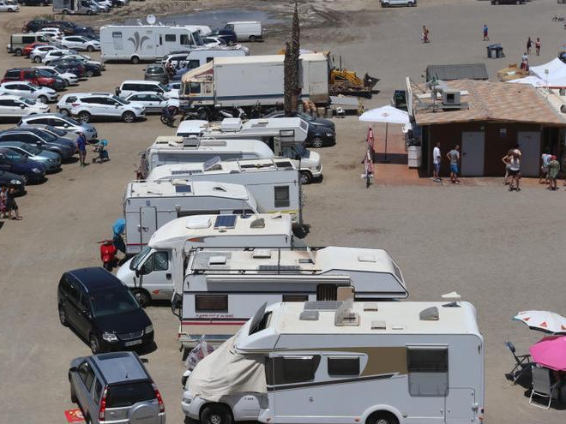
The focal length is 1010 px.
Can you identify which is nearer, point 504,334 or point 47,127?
point 504,334

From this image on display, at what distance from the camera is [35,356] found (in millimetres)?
19027

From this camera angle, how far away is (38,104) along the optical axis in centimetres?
4330

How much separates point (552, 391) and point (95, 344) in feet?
27.4

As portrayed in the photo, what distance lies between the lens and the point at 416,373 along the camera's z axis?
15070 mm

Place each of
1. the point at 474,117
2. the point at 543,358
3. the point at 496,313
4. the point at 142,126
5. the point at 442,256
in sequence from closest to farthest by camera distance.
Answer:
the point at 543,358
the point at 496,313
the point at 442,256
the point at 474,117
the point at 142,126

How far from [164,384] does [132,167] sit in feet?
58.8

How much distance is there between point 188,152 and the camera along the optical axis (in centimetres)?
2803

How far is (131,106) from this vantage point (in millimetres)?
42795

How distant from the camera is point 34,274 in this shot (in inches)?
944

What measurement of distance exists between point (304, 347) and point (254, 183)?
10697 mm

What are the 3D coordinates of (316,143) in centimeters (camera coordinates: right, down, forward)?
(123, -255, 3742)

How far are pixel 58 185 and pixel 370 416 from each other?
788 inches

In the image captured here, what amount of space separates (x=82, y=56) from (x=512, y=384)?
46105 millimetres

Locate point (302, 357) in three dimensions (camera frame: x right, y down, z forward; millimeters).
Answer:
(292, 2203, 15190)

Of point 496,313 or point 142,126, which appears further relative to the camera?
point 142,126

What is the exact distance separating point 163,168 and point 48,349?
833 centimetres

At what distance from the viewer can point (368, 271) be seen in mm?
18044

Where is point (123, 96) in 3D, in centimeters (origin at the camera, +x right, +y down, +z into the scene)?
(-714, -517, 4479)

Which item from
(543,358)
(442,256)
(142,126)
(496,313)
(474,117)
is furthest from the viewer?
(142,126)

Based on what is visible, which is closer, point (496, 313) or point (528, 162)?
point (496, 313)

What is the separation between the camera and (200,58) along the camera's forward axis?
5225 cm

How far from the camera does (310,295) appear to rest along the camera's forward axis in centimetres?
1793
